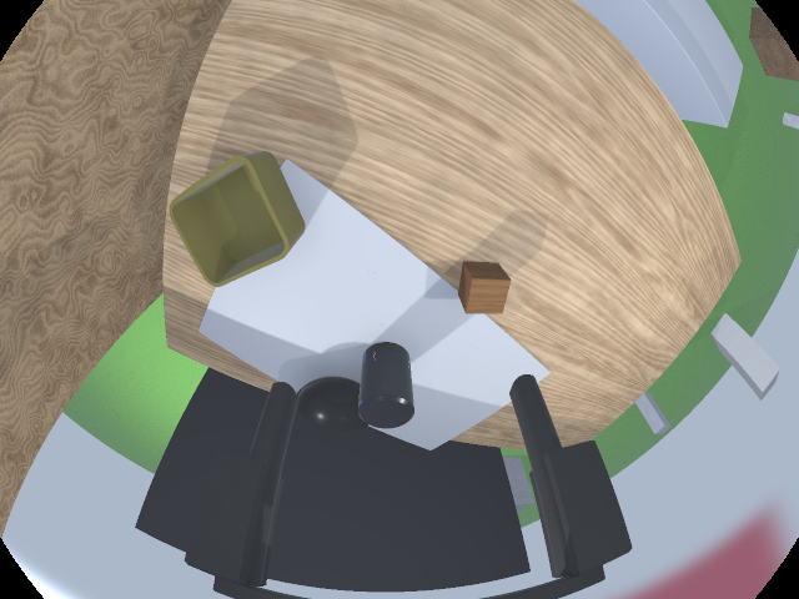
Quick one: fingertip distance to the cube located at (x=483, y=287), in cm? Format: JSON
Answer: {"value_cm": 23.9}
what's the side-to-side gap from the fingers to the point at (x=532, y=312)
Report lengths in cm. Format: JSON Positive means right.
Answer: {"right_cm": 20.8}
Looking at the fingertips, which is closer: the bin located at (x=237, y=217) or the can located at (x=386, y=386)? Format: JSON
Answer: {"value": "can"}
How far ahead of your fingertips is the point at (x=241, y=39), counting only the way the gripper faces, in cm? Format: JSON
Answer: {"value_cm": 26.5}
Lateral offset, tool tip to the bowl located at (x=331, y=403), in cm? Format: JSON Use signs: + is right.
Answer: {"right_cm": -12.5}
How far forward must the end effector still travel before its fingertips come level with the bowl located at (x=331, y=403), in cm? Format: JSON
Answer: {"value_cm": 23.1}
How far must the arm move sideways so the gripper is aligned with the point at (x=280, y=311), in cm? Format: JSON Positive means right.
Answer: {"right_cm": -17.2}
